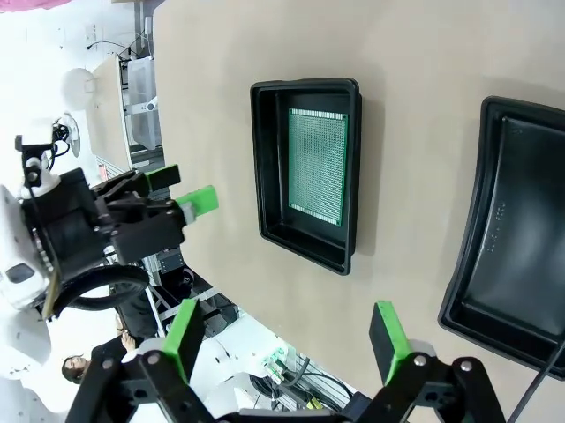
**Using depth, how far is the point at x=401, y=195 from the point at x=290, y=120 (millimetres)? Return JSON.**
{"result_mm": 149}

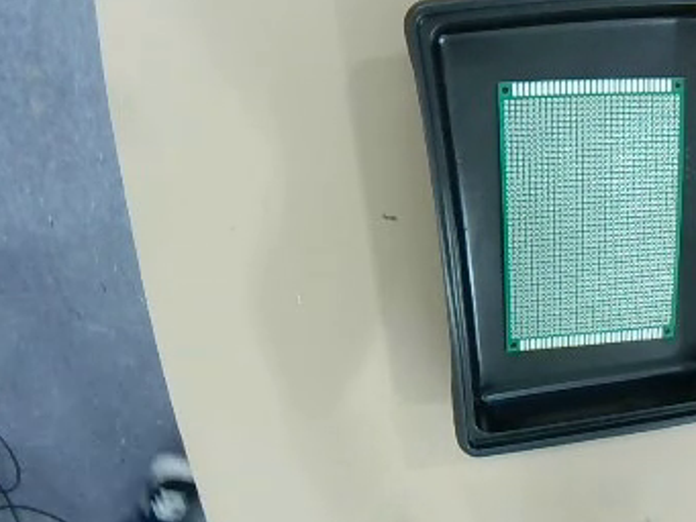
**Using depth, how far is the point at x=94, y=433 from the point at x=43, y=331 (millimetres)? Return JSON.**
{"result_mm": 233}

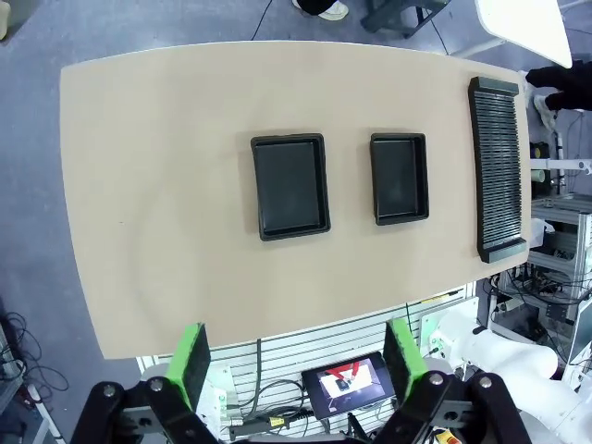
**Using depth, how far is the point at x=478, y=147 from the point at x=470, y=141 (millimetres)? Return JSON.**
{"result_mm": 26}

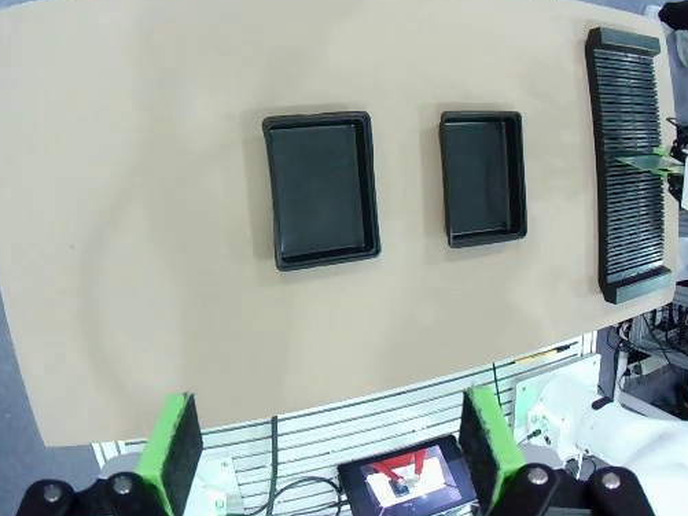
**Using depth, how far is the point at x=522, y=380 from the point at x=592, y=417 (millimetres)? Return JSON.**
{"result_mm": 171}

